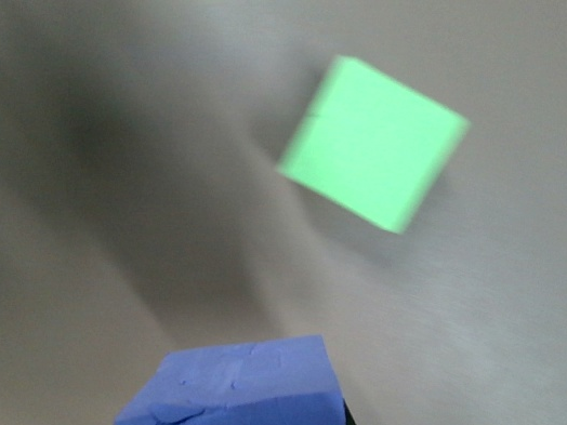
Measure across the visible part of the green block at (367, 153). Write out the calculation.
Actual size: about 5.9 cm
Edges: (341, 203), (405, 86)
Size in the image = sqrt((405 - 341)^2 + (203 - 86)^2) = 133 px
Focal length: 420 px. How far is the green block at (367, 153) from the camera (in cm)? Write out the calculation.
Distance from the camera = focal length * actual size / size in the image = 420 * 5.9 / 133 = 18.6 cm
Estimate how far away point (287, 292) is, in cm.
26.4
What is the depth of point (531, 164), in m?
0.241
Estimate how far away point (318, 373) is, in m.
0.126
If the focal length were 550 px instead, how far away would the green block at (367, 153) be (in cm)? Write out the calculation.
Distance from the camera = focal length * actual size / size in the image = 550 * 5.9 / 133 = 24.4 cm
